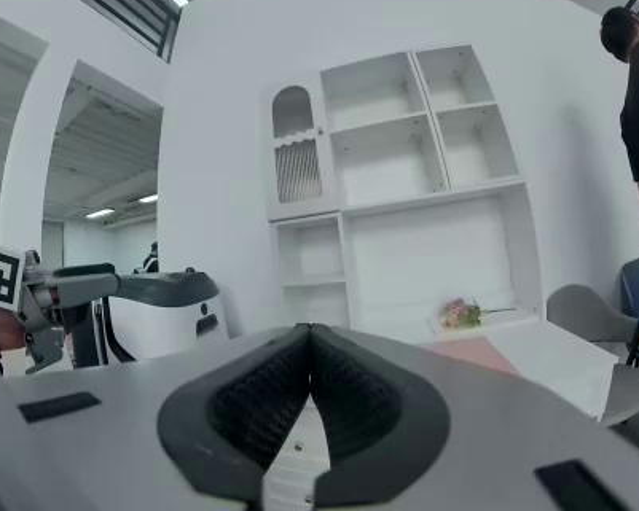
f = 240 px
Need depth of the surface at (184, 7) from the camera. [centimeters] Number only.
145.0
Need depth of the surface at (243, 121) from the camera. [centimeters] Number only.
124.1
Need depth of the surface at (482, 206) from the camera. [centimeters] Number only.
94.5
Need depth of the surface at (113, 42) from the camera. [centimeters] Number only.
91.6
